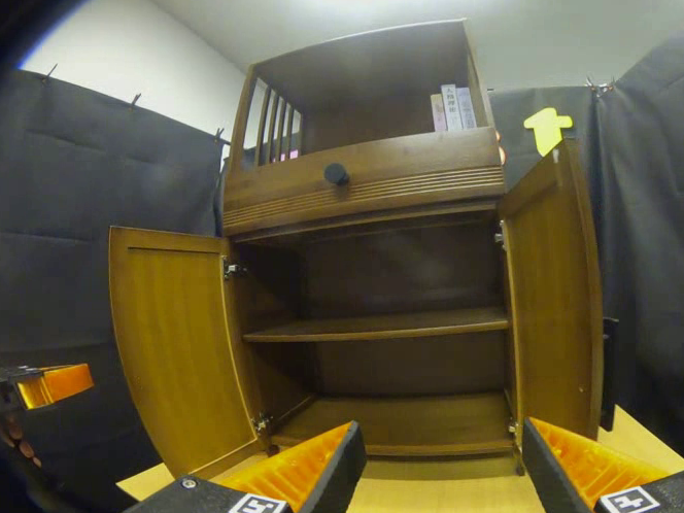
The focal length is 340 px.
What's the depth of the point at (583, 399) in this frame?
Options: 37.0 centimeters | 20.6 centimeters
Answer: 20.6 centimeters
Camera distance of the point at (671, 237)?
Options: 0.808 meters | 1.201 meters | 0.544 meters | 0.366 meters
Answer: 0.544 meters
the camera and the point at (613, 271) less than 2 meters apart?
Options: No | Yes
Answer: Yes
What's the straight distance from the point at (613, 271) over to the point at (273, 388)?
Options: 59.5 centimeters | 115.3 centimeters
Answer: 115.3 centimeters
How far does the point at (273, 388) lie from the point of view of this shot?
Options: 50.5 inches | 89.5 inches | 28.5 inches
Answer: 28.5 inches
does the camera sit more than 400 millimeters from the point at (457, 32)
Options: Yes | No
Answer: Yes
